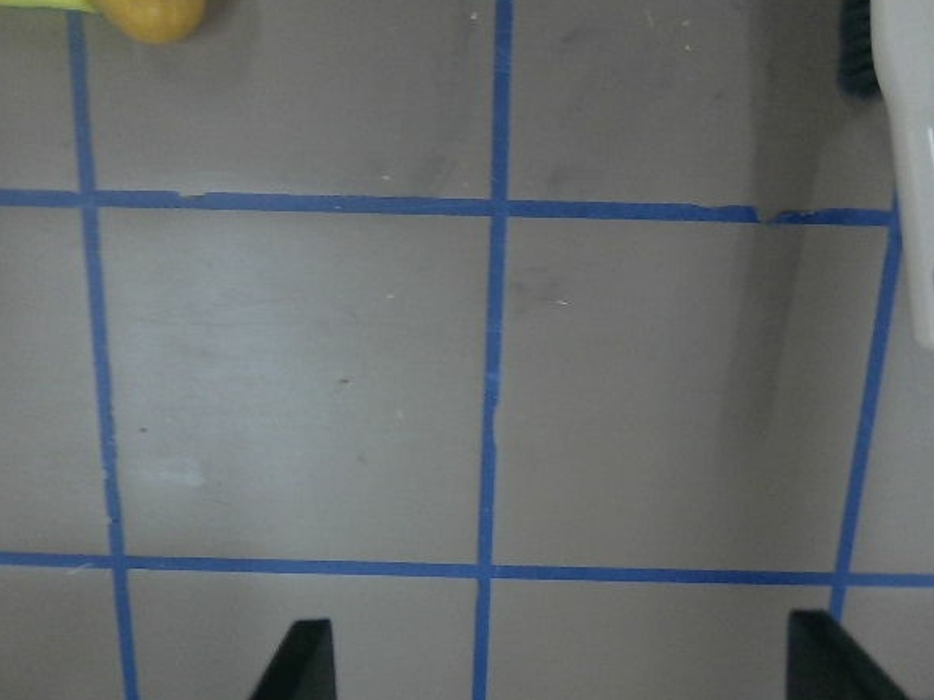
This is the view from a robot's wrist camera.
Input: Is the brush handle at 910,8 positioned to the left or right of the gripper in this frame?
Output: right
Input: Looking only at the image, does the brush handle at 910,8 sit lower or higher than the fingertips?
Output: higher
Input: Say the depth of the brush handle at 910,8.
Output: 361 mm
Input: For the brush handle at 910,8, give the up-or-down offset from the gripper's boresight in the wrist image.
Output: up by 210 mm
